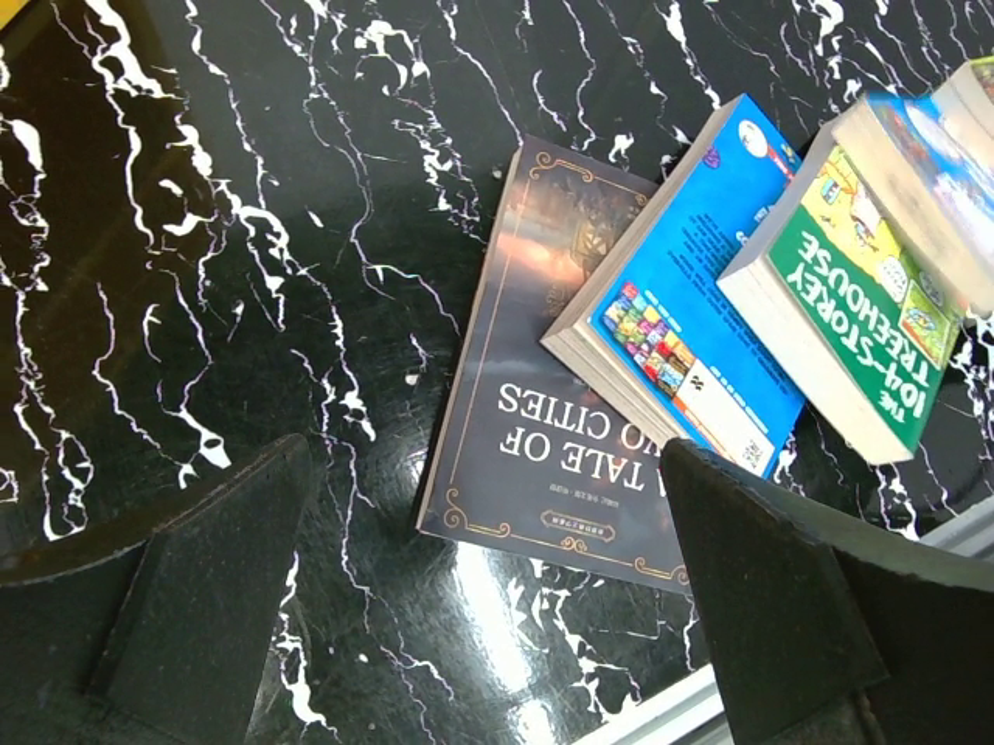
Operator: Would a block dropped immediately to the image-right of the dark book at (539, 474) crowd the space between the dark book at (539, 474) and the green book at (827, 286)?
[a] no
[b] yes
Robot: [b]
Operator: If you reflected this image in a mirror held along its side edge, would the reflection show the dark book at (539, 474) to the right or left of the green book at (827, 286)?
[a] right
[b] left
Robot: [a]
